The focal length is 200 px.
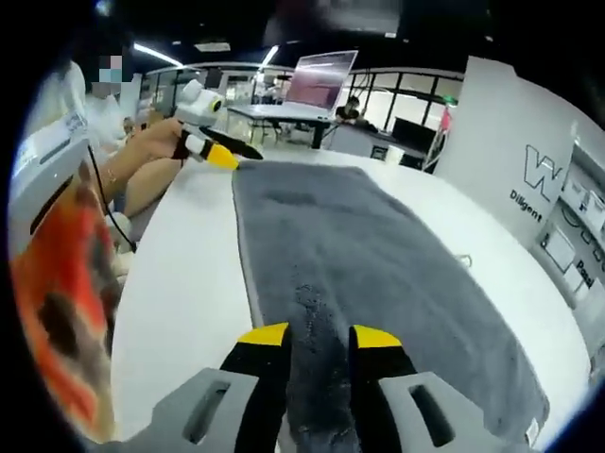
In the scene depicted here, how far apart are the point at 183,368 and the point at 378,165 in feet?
2.554

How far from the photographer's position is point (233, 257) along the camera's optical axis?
20.2 centimetres

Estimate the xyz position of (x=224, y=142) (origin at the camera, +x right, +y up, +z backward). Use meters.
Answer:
(-0.173, 0.180, -0.331)

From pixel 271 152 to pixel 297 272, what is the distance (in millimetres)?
462

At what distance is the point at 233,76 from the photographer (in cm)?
375.7

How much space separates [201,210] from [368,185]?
35.1 cm

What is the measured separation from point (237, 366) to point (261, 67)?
6.011 meters

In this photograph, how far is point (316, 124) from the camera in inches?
22.19

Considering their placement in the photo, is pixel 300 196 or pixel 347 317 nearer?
pixel 347 317

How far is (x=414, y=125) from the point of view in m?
2.854

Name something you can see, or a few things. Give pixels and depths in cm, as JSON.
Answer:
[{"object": "towel", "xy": [359, 255], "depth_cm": 24.2}]

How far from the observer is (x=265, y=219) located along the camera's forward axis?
26.2 centimetres

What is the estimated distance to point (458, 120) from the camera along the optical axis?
1806mm

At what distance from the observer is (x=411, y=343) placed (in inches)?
5.91

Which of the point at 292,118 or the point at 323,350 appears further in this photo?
the point at 292,118

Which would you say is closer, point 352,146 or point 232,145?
point 232,145

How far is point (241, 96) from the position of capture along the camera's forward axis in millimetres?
4122

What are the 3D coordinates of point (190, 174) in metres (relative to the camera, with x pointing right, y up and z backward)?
(-0.257, 0.126, -0.346)
